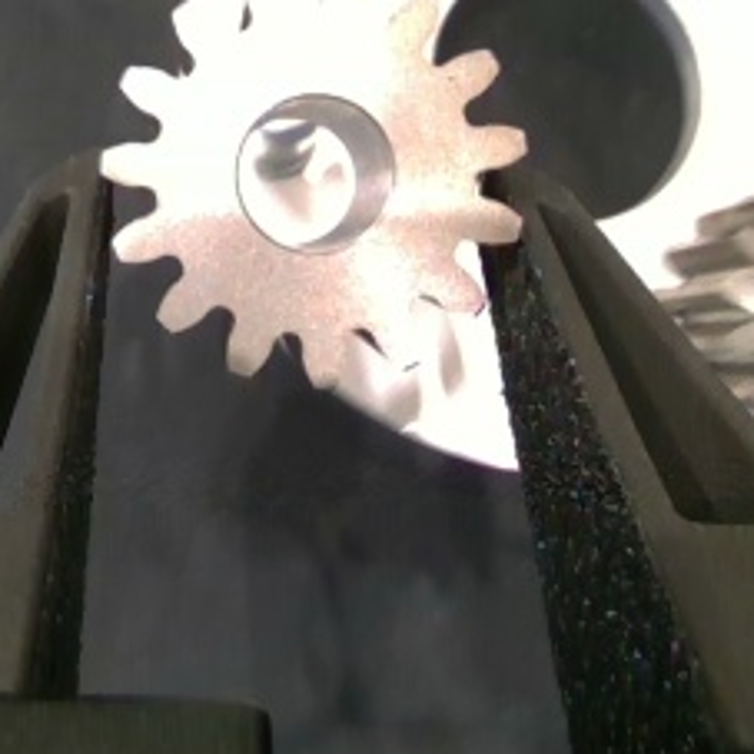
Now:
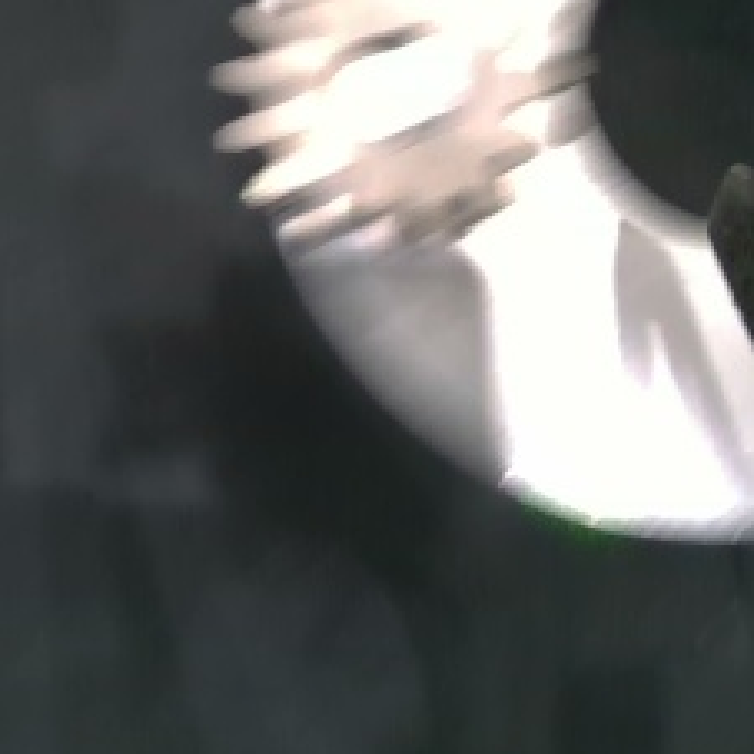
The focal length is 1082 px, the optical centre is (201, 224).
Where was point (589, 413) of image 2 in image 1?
[475, 367]
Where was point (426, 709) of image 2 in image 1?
[344, 633]
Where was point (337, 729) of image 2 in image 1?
[265, 654]
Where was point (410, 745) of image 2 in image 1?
[330, 666]
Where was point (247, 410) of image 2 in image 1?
[181, 375]
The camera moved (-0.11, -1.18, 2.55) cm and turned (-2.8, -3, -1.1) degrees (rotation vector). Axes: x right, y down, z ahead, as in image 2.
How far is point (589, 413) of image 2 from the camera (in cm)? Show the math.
Match in image 1: (475, 367)
Lens distortion: small
Corrected for the turn = (475, 367) rotated by (2.8, 3, 1.1) degrees = (532, 321)
Disparity in y = 321 - 413 = -92 px
Pixels from centre = 321 - 224 = 97 px
Depth = (focal length * move down - pixels from centre * move ahead) / disparity = (1082 * (-1.18) - 97 * 2.55) / (-92) = (-1276.76 - 247.35) / (-92) = -1524.11 / (-92) = 16.6 cm
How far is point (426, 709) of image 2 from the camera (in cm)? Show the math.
Match in image 1: (344, 633)
Lens distortion: small
Corrected for the turn = (344, 633) rotated by (2.8, 3, 1.1) degrees = (392, 580)
Disparity in y = 580 - 709 = -129 px
Pixels from centre = 580 - 224 = 356 px
Depth = (focal length * move down - pixels from centre * move ahead) / disparity = (1082 * (-1.18) - 356 * 2.55) / (-129) = (-1276.76 - 907.8) / (-129) = -2184.56 / (-129) = 16.9 cm
